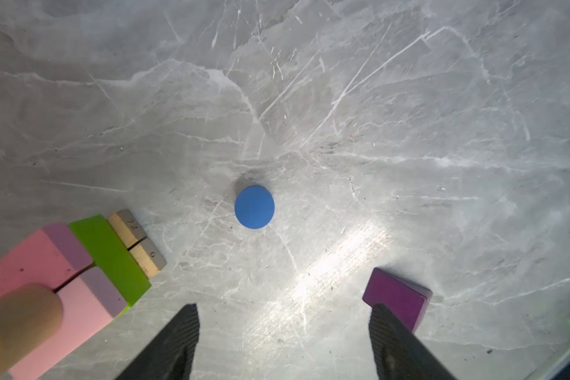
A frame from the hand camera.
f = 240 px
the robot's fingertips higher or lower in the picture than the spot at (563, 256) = lower
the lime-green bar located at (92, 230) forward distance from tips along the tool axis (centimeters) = 6.6
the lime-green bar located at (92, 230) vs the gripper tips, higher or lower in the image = higher
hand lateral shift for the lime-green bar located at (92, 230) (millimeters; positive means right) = -123
